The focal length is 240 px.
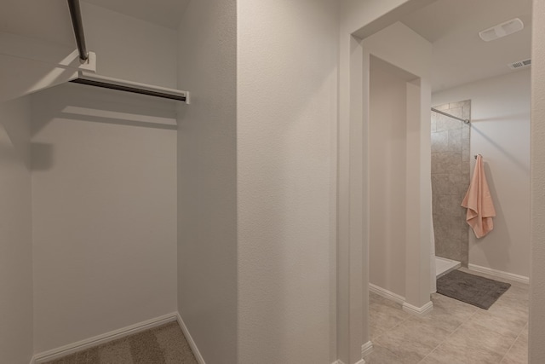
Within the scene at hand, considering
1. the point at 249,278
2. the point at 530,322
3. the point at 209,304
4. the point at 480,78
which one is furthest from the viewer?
the point at 480,78

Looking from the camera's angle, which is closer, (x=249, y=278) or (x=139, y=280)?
(x=249, y=278)

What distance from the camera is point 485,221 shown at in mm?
3271

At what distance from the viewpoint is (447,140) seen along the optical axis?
12.1 ft

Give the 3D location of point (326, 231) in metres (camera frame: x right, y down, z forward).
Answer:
(0.34, 0.31, 1.52)

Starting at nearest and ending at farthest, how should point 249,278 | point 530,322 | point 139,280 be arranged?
1. point 530,322
2. point 249,278
3. point 139,280

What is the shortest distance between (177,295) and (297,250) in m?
1.43

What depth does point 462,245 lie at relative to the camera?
353 centimetres

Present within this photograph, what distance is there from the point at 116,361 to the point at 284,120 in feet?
6.53

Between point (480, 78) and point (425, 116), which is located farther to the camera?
point (480, 78)

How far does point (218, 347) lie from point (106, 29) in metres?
2.42

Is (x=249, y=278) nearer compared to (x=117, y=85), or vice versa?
(x=249, y=278)

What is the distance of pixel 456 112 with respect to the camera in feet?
12.0

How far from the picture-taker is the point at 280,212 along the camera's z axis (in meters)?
1.32

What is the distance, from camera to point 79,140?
5.91ft

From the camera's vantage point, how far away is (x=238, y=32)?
1169mm

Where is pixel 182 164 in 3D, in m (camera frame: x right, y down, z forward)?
(-0.74, -0.14, 2.00)

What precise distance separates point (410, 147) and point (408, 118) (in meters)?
0.28

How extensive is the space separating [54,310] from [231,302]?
145cm

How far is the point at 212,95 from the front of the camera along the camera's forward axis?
1.44 m

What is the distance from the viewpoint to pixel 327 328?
4.99ft

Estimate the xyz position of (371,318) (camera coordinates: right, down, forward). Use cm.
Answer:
(90, 124, 219)

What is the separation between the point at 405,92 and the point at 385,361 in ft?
7.58
